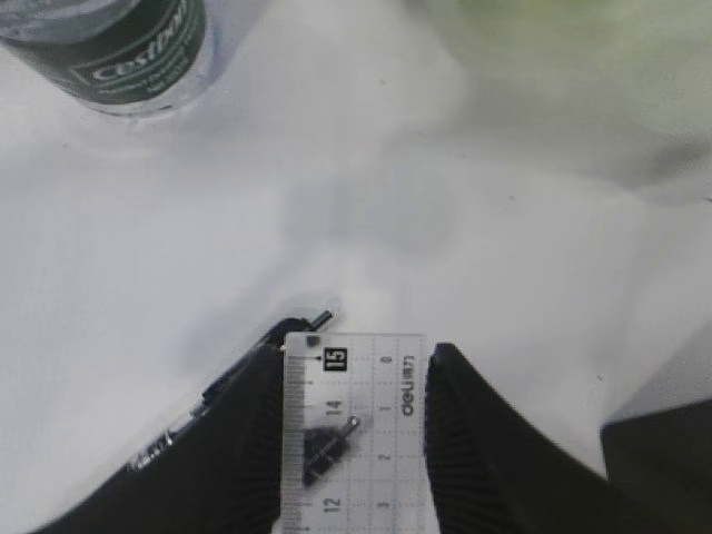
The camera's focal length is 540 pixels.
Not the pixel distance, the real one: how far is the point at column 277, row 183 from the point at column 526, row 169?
approx. 10.4 centimetres
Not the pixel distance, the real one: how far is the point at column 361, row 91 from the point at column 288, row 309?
approx. 9.4 centimetres
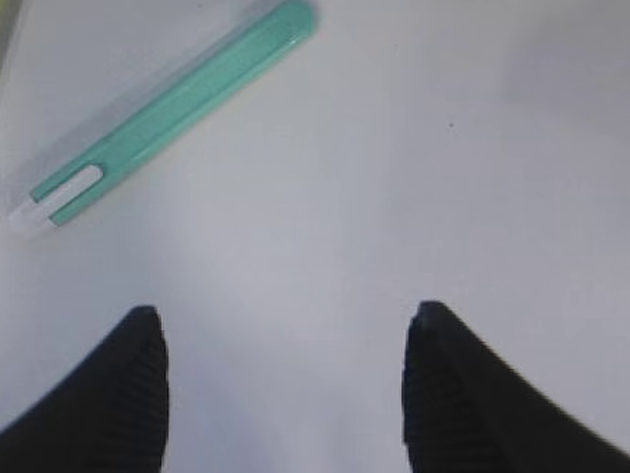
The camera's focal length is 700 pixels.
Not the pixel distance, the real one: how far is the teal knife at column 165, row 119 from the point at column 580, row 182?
approx. 16.1 centimetres
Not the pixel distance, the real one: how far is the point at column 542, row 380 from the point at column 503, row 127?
approx. 10.8 centimetres
